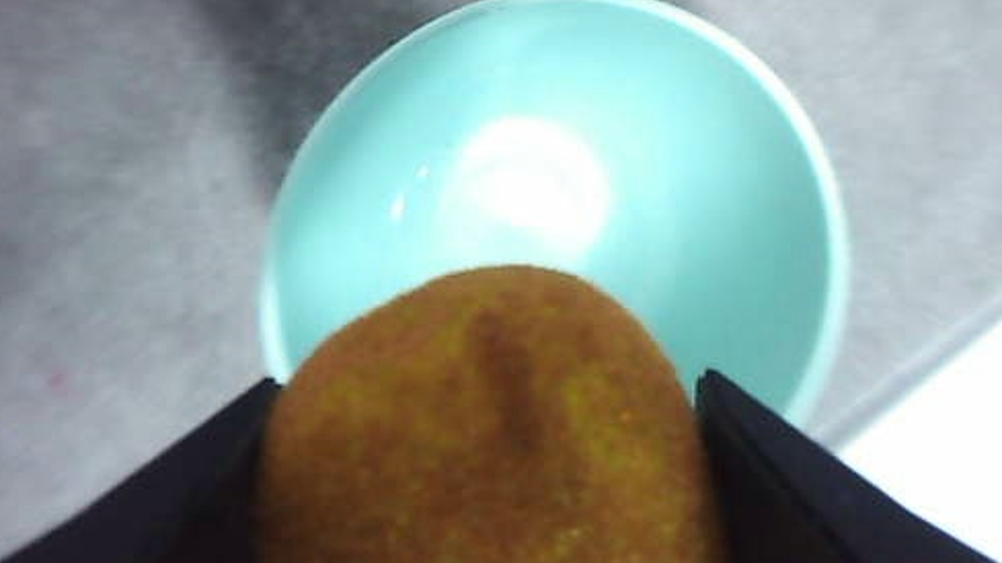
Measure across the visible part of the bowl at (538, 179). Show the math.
True size ≈ 11.5 cm
Opposite edges: (287, 175), (841, 217)
Apparent size = sqrt((841 - 287)^2 + (217 - 175)^2) = 556 px
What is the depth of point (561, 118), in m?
0.229
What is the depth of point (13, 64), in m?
0.221
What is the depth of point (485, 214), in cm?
24.0
